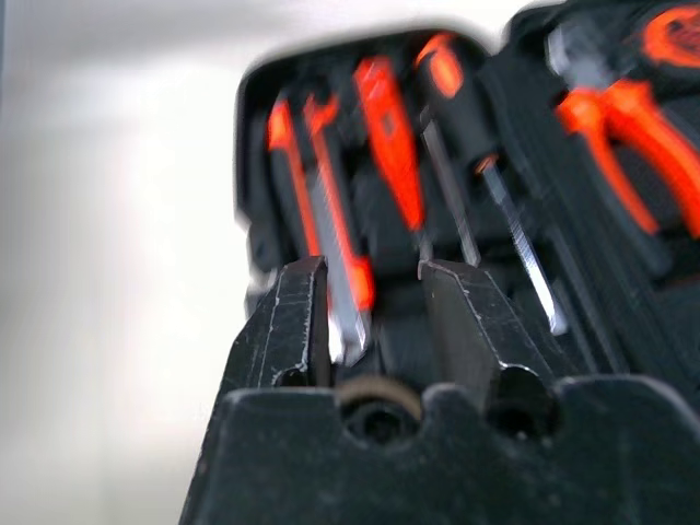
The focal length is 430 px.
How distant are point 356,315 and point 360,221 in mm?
47

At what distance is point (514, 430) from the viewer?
0.06 m

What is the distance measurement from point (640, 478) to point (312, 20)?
1.002ft

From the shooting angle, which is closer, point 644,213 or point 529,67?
point 644,213

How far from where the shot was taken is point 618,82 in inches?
8.74

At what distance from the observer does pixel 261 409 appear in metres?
0.06

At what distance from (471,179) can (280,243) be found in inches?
3.77

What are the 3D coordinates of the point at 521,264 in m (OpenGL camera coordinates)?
(0.076, -0.001, -0.186)

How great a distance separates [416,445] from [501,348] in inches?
0.85

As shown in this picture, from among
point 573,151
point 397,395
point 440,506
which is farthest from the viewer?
point 573,151

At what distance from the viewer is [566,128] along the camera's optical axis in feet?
0.69

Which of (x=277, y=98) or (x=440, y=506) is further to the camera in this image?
(x=277, y=98)

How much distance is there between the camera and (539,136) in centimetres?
20.8

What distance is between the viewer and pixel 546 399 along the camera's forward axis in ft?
0.21

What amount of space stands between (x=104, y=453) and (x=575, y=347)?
0.19m

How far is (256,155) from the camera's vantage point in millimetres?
217

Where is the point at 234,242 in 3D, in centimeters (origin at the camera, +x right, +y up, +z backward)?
(-5.5, 1.0, -21.6)

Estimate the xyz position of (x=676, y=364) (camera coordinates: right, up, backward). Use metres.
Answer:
(0.123, -0.038, -0.158)

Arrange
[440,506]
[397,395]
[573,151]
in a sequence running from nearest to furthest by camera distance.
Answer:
[440,506] < [397,395] < [573,151]

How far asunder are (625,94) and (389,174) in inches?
5.00

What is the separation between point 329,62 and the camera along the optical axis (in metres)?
0.24

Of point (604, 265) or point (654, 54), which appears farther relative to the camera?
point (654, 54)

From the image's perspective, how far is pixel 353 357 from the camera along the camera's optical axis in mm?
172
